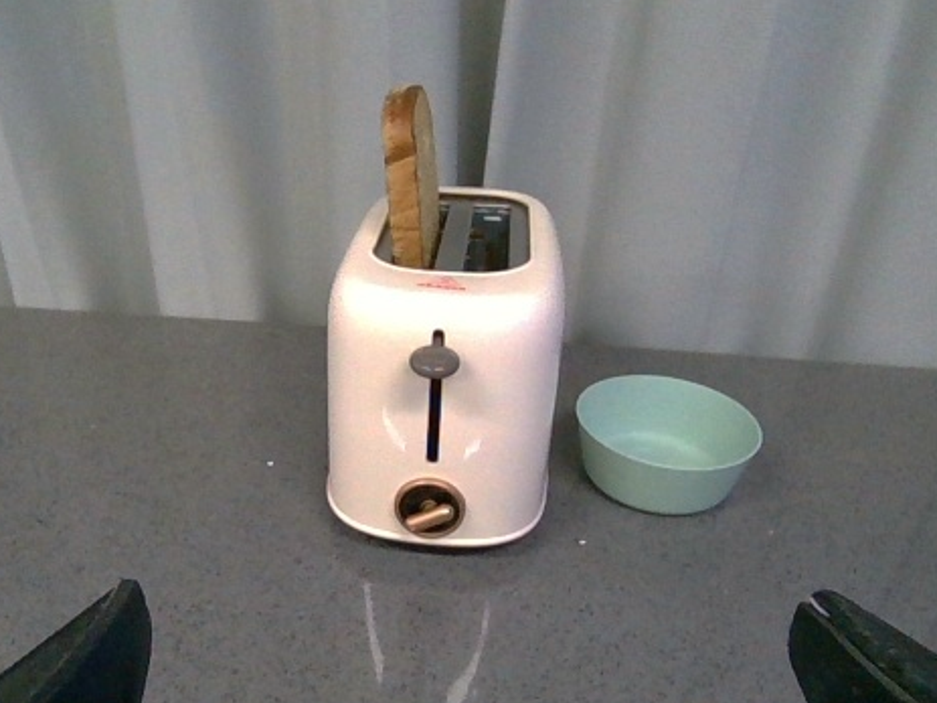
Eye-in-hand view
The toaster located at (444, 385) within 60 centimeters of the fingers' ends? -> yes
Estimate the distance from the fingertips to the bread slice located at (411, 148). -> roughly 37.5 centimeters
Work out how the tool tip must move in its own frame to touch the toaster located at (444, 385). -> 1.8 centimeters right, then 10.7 centimeters down, then 28.7 centimeters forward
